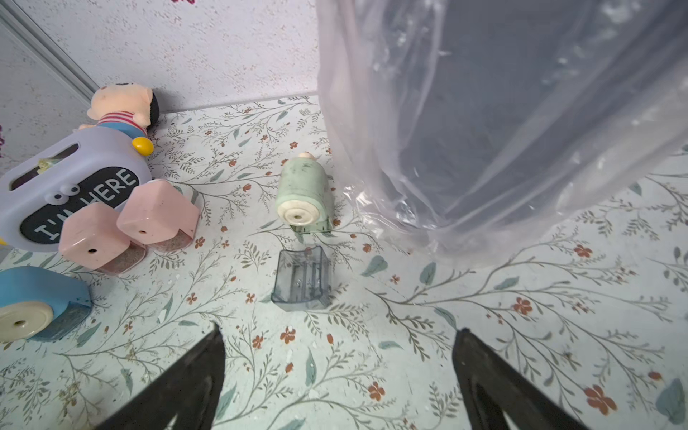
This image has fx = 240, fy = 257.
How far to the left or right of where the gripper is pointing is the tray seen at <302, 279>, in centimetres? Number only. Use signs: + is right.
-5.1
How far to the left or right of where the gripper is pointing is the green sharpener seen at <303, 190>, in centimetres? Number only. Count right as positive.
-4.2
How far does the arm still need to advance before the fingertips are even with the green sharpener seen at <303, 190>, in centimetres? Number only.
17.9
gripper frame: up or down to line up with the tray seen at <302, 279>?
down
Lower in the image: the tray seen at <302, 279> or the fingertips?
the fingertips
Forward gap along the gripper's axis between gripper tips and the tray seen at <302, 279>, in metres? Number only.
0.172
